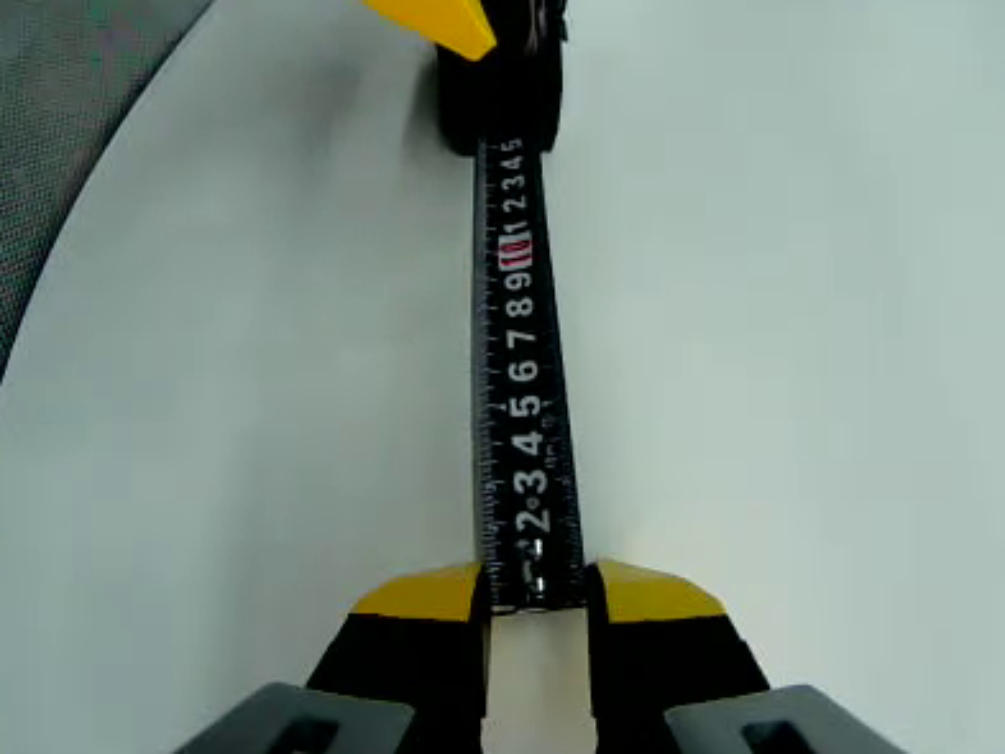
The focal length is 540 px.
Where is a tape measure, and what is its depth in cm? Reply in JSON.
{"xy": [533, 558], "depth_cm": 10.8}
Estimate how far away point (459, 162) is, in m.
0.198
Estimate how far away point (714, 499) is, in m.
0.129
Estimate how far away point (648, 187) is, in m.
0.183
